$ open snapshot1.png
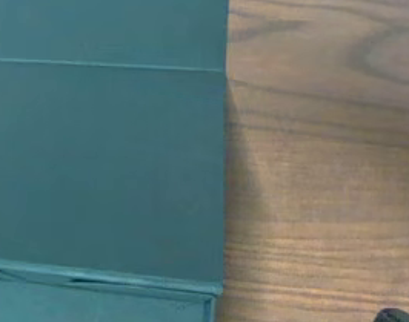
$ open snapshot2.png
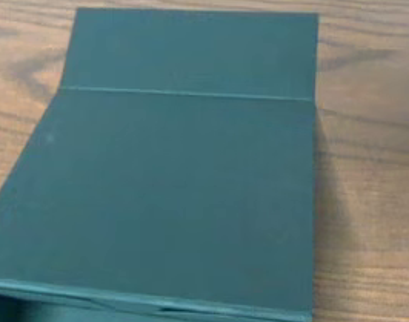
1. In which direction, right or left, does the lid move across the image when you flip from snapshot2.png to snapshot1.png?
left
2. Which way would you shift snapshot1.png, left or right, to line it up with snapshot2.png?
right
